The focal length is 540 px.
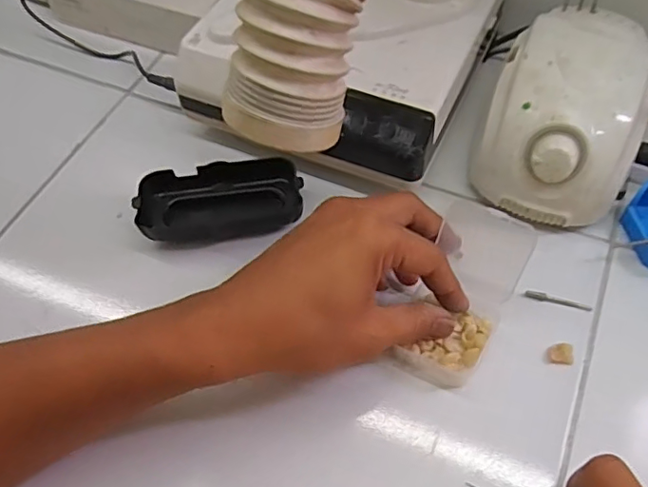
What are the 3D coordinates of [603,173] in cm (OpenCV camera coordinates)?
(18.2, -4.5, 34.6)

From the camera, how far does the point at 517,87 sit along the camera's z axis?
36.5 cm

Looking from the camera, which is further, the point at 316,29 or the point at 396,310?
the point at 396,310

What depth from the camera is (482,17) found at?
0.414 metres

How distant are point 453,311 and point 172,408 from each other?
179 millimetres

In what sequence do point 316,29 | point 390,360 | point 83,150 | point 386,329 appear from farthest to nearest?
point 83,150
point 390,360
point 386,329
point 316,29

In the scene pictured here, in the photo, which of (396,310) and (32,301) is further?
(32,301)

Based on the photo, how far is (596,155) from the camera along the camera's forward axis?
343 millimetres

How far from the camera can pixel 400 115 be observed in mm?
362

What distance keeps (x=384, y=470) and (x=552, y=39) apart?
30.4cm

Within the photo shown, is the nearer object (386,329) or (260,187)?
(386,329)

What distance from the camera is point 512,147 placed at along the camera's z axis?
0.360 m

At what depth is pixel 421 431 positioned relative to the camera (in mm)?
305

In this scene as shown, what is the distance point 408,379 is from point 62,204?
296mm

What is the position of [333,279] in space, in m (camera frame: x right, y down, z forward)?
(0.005, 0.018, 0.265)

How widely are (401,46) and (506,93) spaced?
0.082 meters

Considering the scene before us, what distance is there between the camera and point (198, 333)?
26.0 cm

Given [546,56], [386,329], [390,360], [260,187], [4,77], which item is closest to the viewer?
[386,329]

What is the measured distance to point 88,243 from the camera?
43.0 centimetres

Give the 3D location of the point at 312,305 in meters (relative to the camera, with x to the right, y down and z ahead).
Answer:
(-0.005, 0.030, 0.261)

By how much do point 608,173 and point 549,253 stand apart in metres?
0.064

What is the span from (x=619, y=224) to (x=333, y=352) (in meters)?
0.245

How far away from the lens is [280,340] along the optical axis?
26.0 centimetres
